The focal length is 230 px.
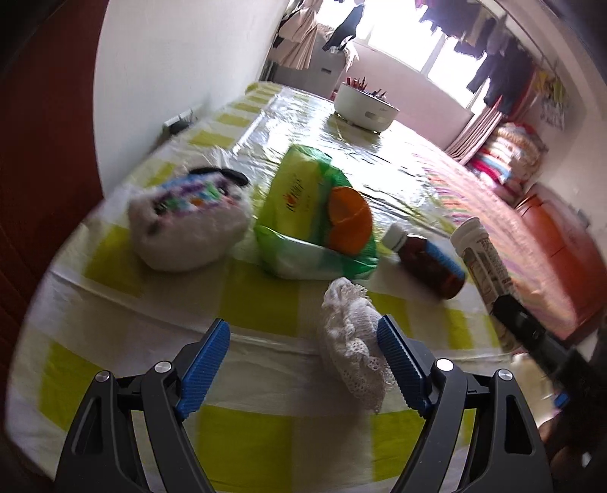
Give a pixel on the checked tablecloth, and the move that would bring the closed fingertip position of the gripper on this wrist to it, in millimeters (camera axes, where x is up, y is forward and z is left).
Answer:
[114, 266], offset (29, 0, 139)

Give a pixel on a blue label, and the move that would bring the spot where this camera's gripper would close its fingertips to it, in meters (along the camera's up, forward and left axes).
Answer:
[446,258], offset (0.034, 0.093, -0.159)

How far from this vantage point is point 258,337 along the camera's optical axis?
0.476ft

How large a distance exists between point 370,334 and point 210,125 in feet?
1.232

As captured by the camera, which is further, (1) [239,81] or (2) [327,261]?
(1) [239,81]

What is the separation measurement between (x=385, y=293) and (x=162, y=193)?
207mm

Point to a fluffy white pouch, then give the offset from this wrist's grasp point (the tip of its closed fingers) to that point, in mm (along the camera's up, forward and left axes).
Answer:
(190,224), offset (55, -1, 69)

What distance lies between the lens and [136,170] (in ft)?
0.650

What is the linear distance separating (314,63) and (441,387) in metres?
2.161

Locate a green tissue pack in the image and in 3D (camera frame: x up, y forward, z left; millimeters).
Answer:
(300, 216), at (32, 183, 2)

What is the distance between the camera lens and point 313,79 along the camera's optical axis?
5.279 ft

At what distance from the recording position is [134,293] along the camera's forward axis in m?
0.127

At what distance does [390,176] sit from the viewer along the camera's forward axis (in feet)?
1.436

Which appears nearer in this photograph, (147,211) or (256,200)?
(147,211)

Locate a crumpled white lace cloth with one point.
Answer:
(351, 341)

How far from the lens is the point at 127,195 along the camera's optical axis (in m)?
0.173

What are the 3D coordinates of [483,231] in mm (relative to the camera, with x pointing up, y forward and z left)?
(19, 134, -133)

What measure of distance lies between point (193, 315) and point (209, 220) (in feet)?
0.206

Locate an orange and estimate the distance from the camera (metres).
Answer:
(349, 220), 0.174 metres

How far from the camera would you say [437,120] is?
2143 millimetres

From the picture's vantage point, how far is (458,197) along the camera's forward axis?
58.4 centimetres

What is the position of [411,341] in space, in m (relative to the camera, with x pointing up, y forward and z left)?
(-0.036, 0.088, -0.046)
